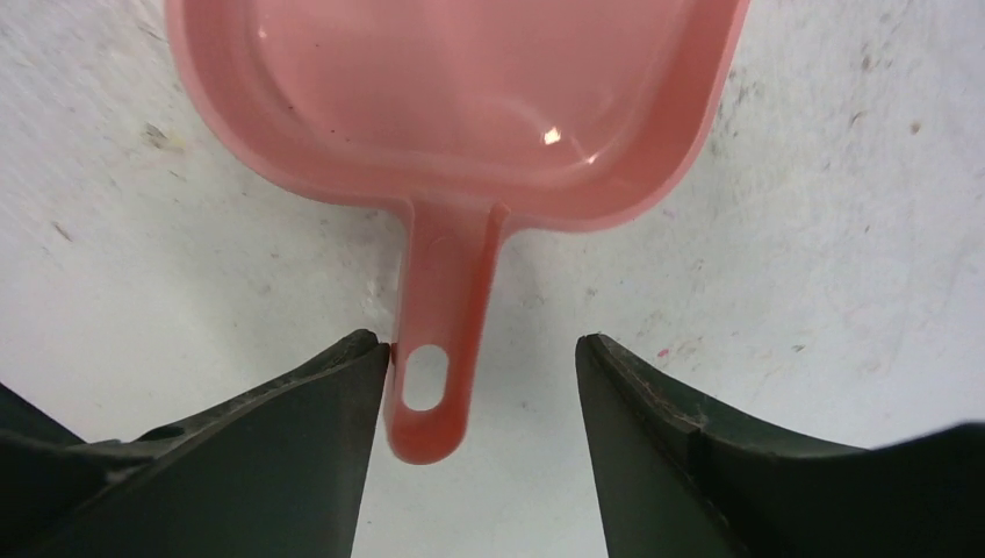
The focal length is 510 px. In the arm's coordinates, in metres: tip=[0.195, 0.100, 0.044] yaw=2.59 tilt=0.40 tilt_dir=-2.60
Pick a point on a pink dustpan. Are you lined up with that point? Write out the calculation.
Pink dustpan: pixel (453, 93)
Where the gripper would land: (475, 328)
Offset right in the picture ≈ 0.000 m
Offset up in the picture ≈ 0.063 m
Picture right, in the arm's axes = (cos(yaw), sin(yaw)) = (cos(2.59), sin(2.59)) = (-0.852, 0.524)
Picture up, in the arm's axes = (-sin(yaw), cos(yaw)) = (-0.524, -0.852)
Move = offset right × picture right + offset up × picture up = 0.000 × (-0.852, 0.524) + 0.063 × (-0.524, -0.852) = (-0.033, -0.054) m
Goal = tip + move = (0.195, 0.100) + (-0.033, -0.054) = (0.162, 0.046) m
Distance to move = √((-0.033)² + (-0.054)²) = 0.063 m
Lined up (within 0.02 m)? 0.063 ≥ 0.02, so no
